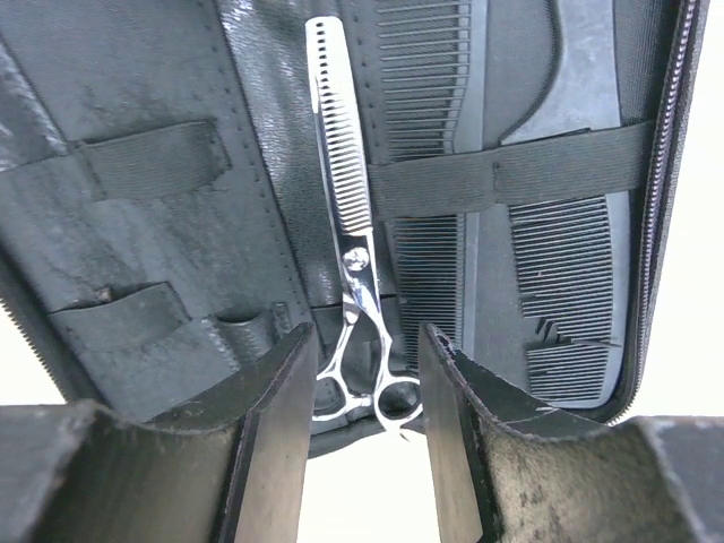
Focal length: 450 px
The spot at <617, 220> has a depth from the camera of 13.6 cm.
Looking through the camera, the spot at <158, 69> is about 12.0 cm away.
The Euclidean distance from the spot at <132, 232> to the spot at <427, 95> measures 9.9 cm.
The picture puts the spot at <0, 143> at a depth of 12.0 cm.
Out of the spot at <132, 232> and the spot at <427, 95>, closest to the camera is the spot at <427, 95>.
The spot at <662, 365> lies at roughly 20.2 cm from the camera.
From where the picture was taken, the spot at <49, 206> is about 13.2 cm away.
